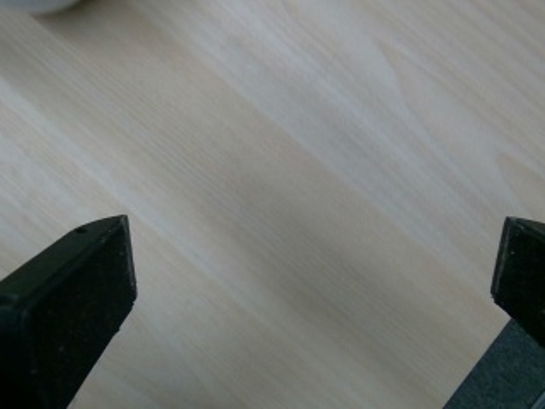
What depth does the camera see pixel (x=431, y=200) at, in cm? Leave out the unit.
19.4
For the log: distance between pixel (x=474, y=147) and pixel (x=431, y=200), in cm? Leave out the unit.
3.7
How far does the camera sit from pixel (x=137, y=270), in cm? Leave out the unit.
19.0
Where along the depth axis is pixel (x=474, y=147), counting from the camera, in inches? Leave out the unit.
7.7
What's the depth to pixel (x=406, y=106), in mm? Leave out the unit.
195
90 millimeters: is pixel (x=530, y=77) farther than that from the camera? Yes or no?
yes
